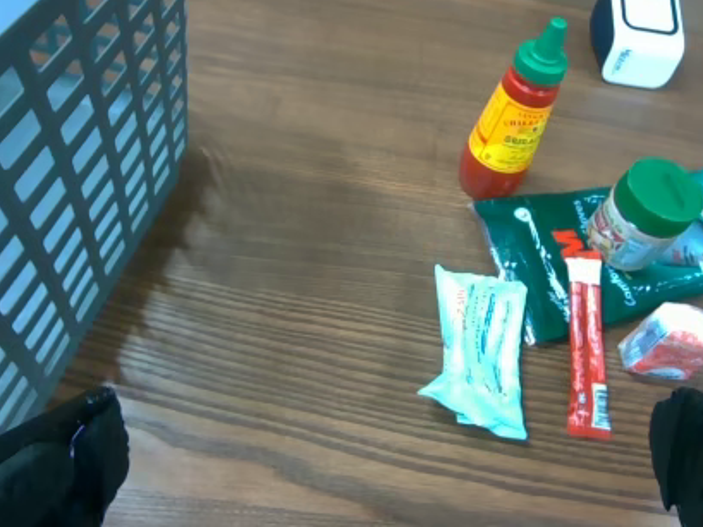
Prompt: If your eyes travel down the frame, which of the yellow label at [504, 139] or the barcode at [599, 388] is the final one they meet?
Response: The barcode.

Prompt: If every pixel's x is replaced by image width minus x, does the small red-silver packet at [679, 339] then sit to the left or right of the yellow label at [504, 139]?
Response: Left.

